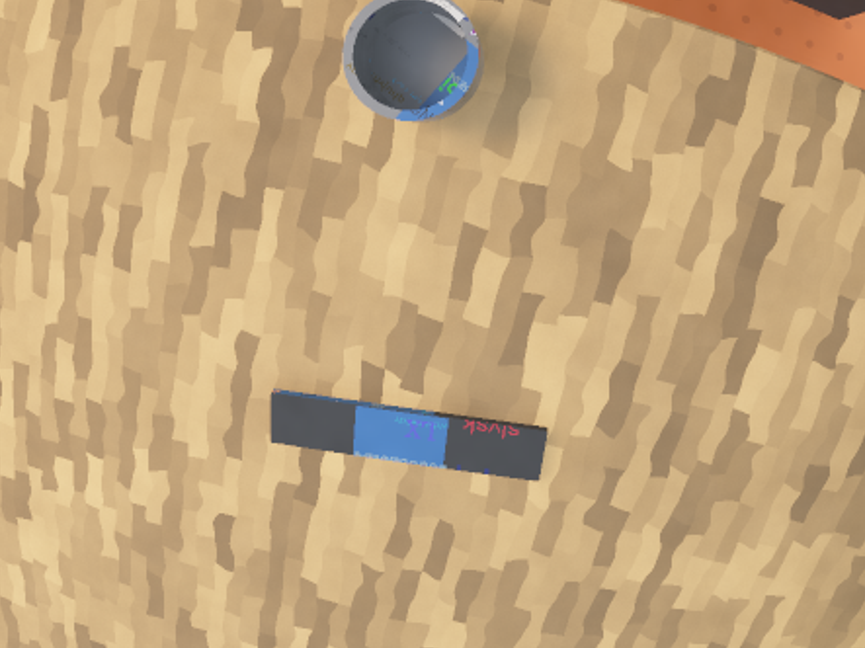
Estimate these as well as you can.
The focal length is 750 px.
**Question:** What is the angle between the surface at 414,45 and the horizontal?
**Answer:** 0°

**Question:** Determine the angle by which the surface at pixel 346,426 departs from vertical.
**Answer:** 90°

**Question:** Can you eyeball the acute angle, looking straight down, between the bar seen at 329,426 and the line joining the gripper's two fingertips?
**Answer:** 6°

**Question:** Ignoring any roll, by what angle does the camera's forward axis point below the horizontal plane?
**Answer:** 74°

